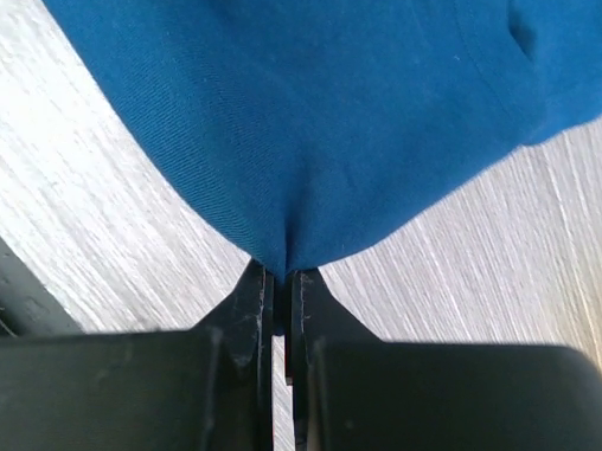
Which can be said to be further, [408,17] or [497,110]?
[497,110]

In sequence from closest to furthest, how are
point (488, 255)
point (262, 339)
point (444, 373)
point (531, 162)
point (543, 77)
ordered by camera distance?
point (444, 373), point (262, 339), point (543, 77), point (531, 162), point (488, 255)

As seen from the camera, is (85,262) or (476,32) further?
(85,262)

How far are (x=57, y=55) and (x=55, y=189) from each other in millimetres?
66

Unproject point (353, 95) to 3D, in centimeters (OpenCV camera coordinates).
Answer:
(2.5, -6.3, 22.1)

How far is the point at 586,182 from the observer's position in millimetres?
283

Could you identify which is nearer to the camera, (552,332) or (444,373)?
(444,373)

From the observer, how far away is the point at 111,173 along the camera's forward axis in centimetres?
23.2

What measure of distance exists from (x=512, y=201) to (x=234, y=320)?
23.8 cm

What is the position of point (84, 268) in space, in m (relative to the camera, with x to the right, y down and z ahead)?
(-0.118, 0.023, 0.251)

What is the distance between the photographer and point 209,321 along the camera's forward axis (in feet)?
0.30

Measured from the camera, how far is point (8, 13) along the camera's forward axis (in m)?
0.20

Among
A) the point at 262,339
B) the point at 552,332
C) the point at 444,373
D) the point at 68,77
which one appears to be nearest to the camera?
the point at 444,373

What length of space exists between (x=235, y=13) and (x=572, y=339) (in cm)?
31.6

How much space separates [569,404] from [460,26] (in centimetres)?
22.7

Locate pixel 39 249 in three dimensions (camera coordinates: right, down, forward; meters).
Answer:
(-0.138, 0.013, 0.242)

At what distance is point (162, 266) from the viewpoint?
0.848 feet

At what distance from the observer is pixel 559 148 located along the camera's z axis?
0.27m

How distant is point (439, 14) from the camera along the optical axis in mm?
217

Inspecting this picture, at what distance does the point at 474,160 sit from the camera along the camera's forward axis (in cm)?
24.9

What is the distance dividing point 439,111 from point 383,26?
52 mm

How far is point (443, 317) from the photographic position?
0.31 meters

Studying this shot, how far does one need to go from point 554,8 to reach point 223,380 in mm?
256
